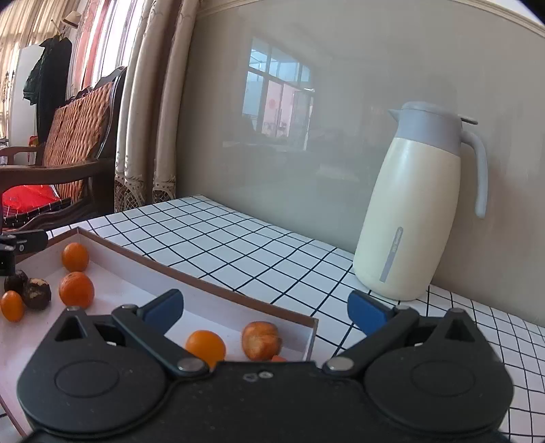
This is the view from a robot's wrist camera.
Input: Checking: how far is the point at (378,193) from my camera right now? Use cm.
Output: 33.1 cm
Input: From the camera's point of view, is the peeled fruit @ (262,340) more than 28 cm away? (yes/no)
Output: no
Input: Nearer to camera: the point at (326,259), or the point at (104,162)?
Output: the point at (326,259)
